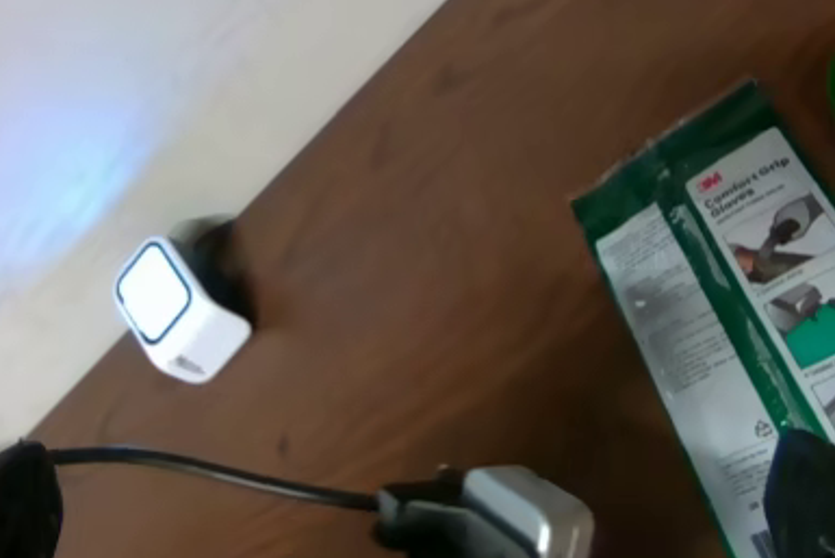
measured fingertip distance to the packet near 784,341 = 33.9cm.
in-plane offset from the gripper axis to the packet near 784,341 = 20.0cm right / 12.9cm down.
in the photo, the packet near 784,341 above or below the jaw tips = Above.
